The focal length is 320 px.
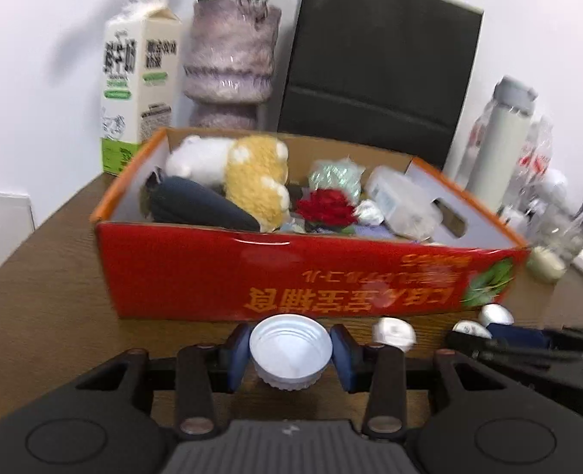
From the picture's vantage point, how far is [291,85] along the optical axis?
1.276ft

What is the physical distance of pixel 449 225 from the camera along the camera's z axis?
1.071 ft

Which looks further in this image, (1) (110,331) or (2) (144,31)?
(2) (144,31)

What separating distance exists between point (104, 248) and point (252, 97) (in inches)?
12.38

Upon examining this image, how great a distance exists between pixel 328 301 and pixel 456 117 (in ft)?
1.193

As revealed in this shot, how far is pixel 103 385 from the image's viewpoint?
0.234 feet

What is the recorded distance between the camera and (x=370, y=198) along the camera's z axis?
37.9 centimetres

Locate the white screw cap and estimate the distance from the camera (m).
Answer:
(291,352), 0.129 m

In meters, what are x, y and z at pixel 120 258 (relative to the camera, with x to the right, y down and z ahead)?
(-0.092, 0.011, 0.156)

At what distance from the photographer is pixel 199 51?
353 mm

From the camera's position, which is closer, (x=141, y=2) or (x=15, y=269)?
(x=15, y=269)

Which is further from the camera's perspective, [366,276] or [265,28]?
[265,28]

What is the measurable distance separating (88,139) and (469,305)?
2.184ft

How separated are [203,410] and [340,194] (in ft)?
0.890

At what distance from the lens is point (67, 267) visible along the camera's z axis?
0.710ft

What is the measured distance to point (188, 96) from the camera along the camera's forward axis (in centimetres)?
39.5

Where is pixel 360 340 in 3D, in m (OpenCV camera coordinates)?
(0.048, 0.071, 0.210)

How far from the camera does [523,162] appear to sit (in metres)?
0.491
